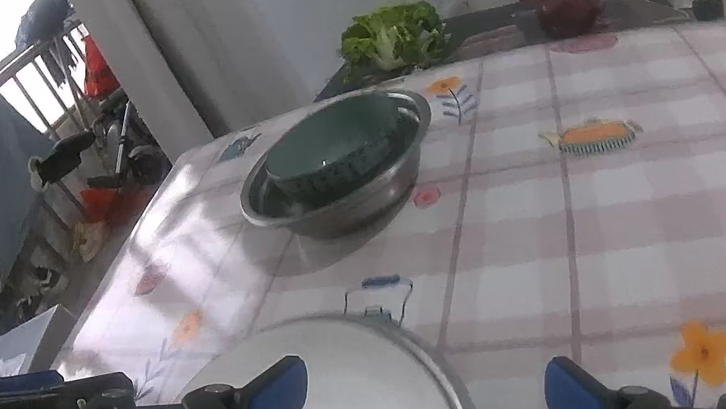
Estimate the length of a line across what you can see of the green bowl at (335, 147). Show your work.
True span ≈ 10.8 cm
Edges: (281, 190), (395, 104)
Apparent span = sqrt((395 - 281)^2 + (190 - 104)^2) = 143 px
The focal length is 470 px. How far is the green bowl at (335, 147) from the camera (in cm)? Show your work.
Depth = focal length * true span / apparent span = 470 * 10.8 / 143 = 35.5 cm
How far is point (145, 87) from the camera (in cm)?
139.2
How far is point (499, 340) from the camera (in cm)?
24.4
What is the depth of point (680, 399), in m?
0.183
